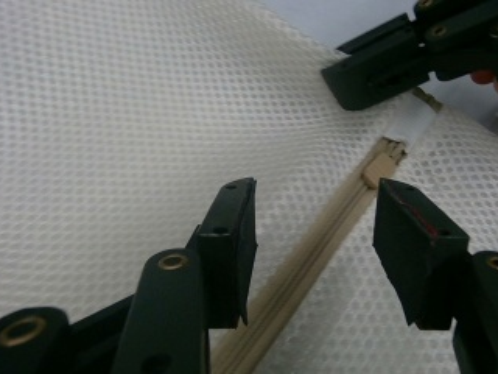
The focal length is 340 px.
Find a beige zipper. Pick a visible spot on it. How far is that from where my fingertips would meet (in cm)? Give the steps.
Where the fingertips would meet: pixel (312, 209), depth ≈ 11.4 cm
Beige zipper: pixel (243, 346), depth ≈ 13.3 cm
Forward = object depth - fingertip depth = 13.3 - 11.4 = 1.9 cm
Right of the fingertips ≈ -2.5 cm
Down from the fingertips ≈ 5.5 cm
Total distance = sqrt(forward^2 + right^2 + down^2) = sqrt(1.9^2 + (-2.5)^2 + 5.5^2) = 6.3 cm
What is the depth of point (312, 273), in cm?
15.0
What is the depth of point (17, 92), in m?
0.16
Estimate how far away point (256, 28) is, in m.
0.18
